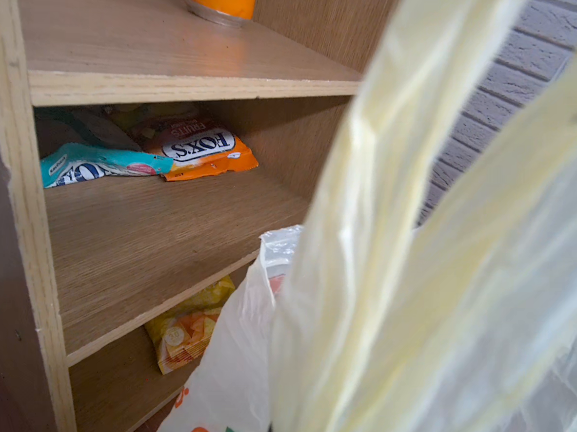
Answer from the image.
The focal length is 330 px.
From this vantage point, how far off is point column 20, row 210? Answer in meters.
~0.130m
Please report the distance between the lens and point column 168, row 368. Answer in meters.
~0.348m
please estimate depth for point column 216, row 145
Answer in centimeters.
~42.0cm
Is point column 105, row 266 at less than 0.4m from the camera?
yes
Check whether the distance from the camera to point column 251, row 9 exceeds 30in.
no
